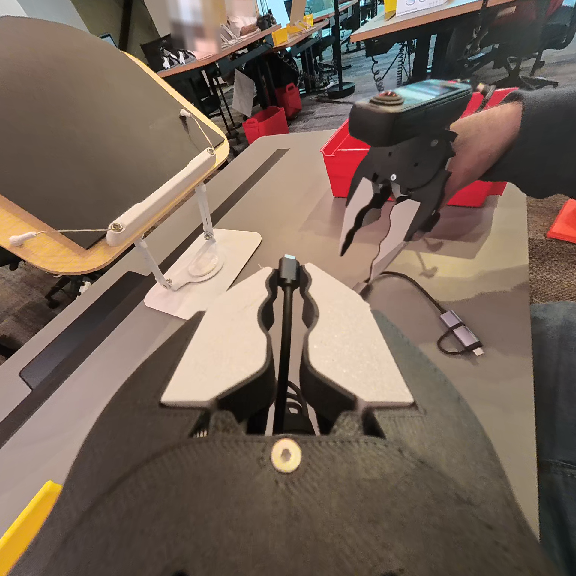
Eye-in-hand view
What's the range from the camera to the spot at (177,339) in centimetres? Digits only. 8.1
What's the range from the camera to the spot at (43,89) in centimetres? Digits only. 31.1
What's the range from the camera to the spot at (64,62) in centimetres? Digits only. 33.6
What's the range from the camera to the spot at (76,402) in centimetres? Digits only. 35.7
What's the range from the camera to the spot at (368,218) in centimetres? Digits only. 31.7
